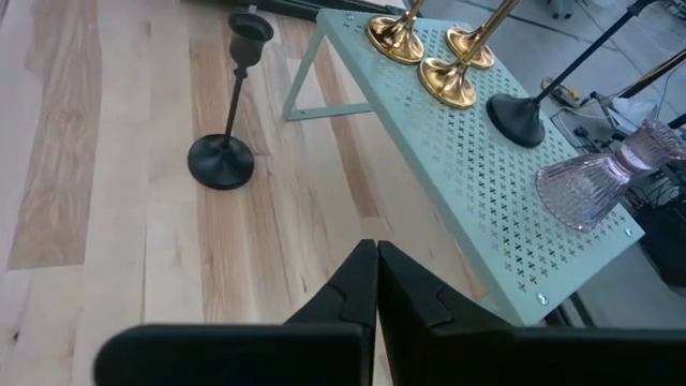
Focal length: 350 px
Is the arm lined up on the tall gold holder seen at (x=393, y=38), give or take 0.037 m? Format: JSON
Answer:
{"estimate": false}
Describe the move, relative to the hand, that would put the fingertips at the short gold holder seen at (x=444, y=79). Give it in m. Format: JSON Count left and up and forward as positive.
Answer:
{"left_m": -0.084, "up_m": 0.041, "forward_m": 0.256}
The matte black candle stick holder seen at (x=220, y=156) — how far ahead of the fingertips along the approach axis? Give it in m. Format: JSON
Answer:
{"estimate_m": 0.253}
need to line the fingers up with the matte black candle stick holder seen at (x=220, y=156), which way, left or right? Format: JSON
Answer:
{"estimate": "left"}
